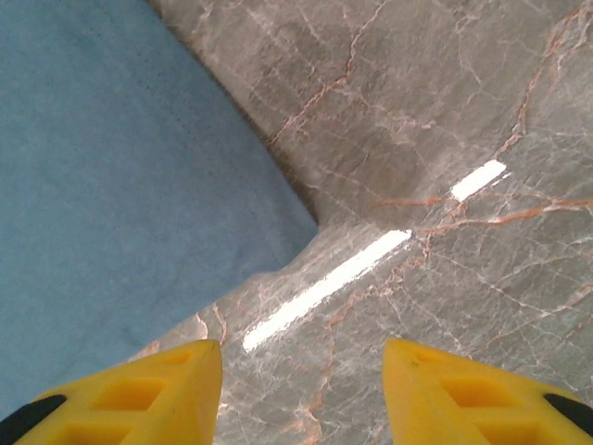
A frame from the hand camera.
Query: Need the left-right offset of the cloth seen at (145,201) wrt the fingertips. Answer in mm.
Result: 58mm left
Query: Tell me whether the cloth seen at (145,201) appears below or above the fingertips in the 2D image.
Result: above
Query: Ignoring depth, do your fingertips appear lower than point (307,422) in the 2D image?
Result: no
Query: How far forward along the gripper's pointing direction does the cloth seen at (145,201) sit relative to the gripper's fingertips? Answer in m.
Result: around 0.054m
